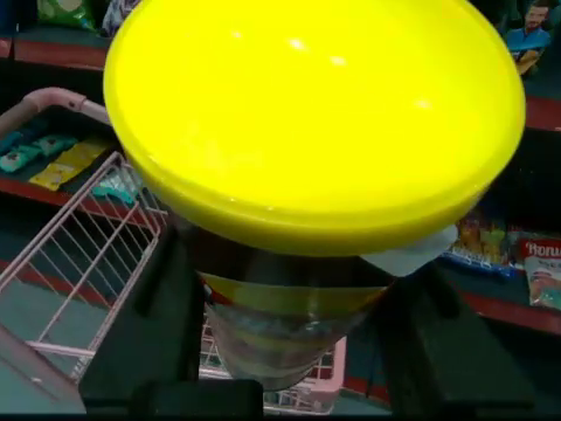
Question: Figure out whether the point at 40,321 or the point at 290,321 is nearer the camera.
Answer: the point at 290,321

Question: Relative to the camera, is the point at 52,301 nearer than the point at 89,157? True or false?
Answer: false

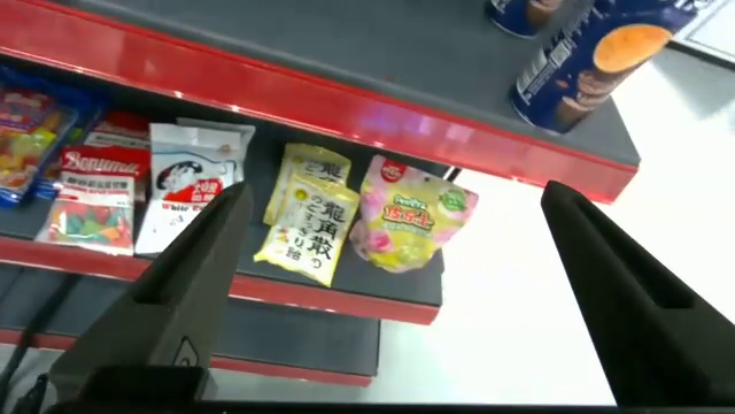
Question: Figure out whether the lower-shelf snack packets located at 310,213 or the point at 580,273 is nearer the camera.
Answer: the point at 580,273

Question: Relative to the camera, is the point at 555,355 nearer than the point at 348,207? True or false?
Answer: false

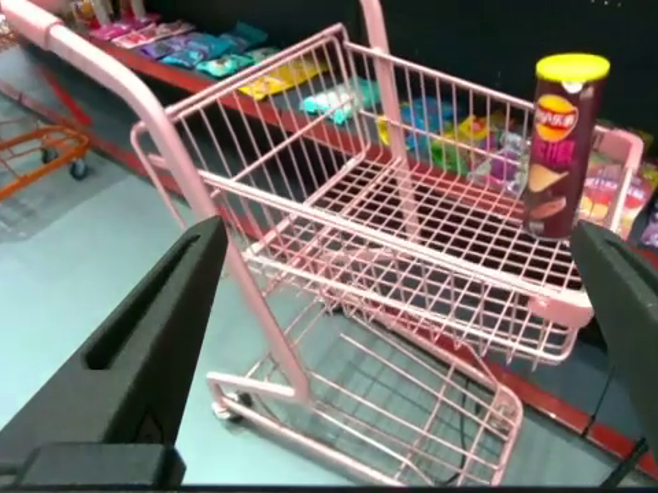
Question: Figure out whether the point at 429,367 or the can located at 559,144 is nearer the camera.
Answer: the can located at 559,144

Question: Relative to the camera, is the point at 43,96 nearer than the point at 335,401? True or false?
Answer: false

